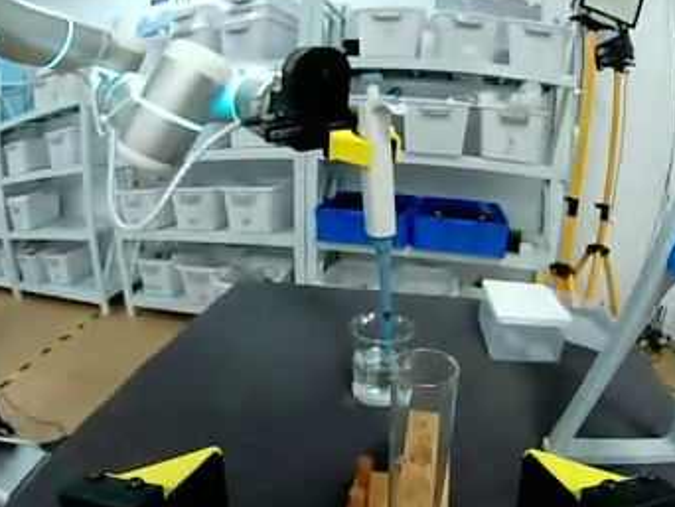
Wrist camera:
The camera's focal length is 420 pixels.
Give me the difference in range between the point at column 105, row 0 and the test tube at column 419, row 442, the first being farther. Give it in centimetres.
226.7 cm
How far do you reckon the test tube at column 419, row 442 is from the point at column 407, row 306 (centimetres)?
55.5 cm
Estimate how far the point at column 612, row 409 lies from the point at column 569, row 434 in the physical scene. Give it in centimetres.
13.1 cm
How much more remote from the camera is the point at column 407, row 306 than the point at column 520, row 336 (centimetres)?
18.6 cm
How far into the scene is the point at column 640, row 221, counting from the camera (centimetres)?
198.4 cm
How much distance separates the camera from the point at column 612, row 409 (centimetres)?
37.5 cm
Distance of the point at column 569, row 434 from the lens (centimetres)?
30.2 cm
